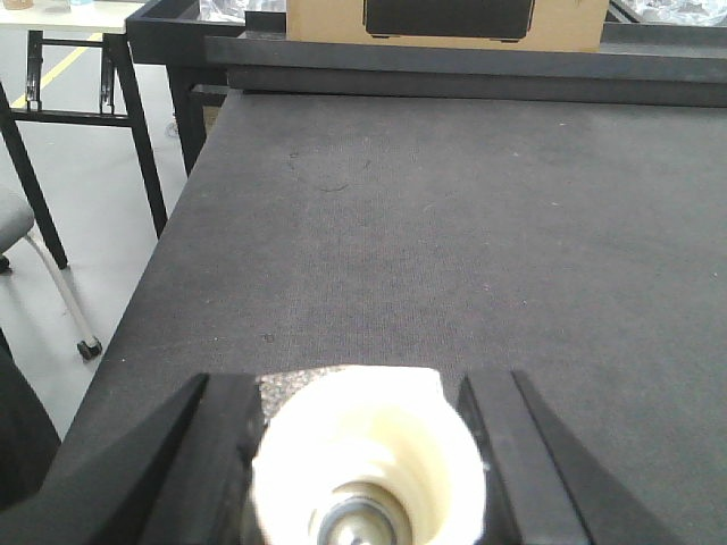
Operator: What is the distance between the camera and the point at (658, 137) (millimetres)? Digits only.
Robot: 807
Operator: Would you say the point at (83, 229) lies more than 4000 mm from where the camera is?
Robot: no
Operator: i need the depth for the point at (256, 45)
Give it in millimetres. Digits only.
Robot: 850
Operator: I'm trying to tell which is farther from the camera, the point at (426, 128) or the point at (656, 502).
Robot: point at (426, 128)
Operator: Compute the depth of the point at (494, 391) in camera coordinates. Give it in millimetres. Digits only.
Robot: 101
